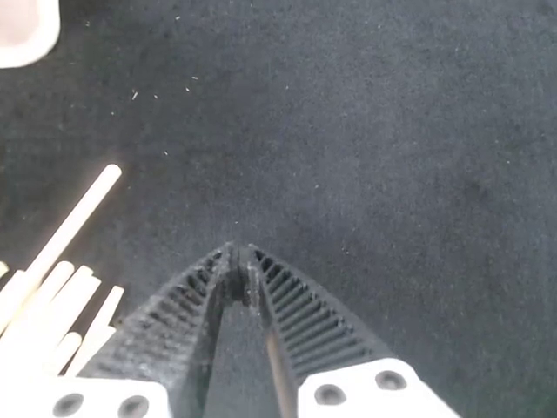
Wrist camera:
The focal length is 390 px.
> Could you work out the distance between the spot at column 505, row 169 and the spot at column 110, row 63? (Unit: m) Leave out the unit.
0.170
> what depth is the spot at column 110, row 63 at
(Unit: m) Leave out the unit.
0.167
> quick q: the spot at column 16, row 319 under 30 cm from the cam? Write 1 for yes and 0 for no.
1
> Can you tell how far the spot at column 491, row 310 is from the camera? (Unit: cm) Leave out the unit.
15.1
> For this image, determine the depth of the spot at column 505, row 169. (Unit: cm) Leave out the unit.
16.2
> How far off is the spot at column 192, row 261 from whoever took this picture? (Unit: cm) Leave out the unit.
15.1
